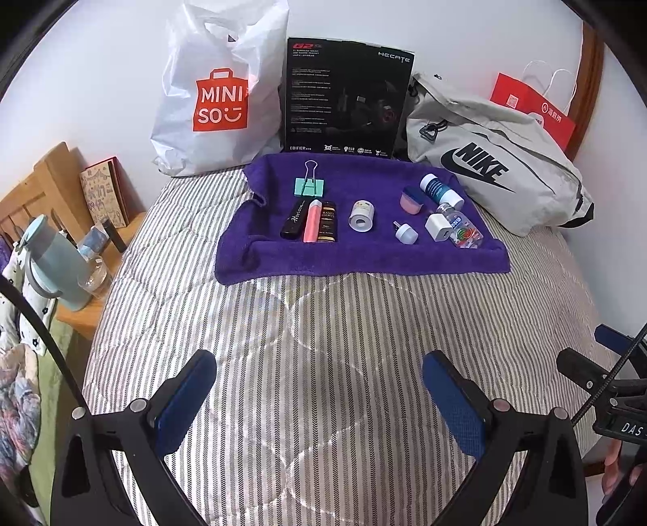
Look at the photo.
The range from the camera to the purple towel located at (364,259) is 26.5 cm.
The 3D distance between the black Hecate box located at (346,96) and the mint binder clip located at (309,184) comes to 18.4 cm.
Out of the small white cap located at (405,232) and the blue-labelled bottle located at (440,189), closest to the camera is the small white cap.
From the lens, the white charger cube located at (438,226) is about 29.8 cm away.
The range from the camera to the black Hecate box located at (346,96) is 33.7 cm.
The white roll located at (361,216) has a depth from the camera of 29.5 cm.
